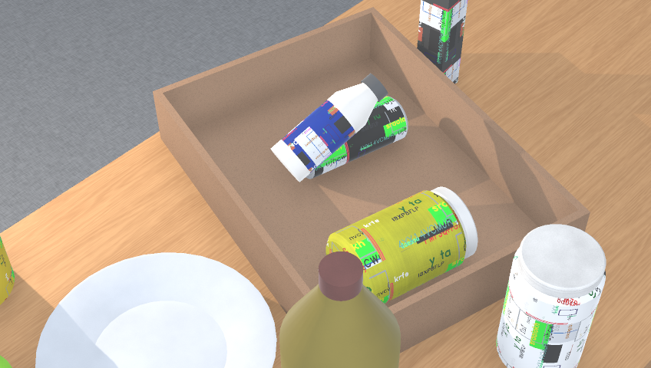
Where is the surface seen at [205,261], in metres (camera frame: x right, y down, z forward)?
(-0.125, 0.080, 1.047)

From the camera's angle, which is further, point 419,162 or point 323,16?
point 323,16

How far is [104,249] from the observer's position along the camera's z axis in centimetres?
108.5

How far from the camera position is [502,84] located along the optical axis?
1.265 meters

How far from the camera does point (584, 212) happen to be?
3.343 feet

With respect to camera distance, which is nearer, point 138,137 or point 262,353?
point 262,353

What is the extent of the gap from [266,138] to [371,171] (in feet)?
0.445

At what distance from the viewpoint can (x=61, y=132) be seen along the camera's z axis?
2076 mm

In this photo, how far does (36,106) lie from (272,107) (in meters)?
1.051

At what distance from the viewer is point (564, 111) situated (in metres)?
1.231

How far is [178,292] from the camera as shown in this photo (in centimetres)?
103.7

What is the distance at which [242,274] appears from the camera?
3.483ft

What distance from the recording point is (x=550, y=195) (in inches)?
41.60

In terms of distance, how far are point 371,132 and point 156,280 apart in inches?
11.59

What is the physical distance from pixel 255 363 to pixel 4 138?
1.273 metres

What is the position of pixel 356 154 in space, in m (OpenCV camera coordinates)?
(0.035, -0.034, 1.144)

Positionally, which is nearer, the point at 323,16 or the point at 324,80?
the point at 324,80
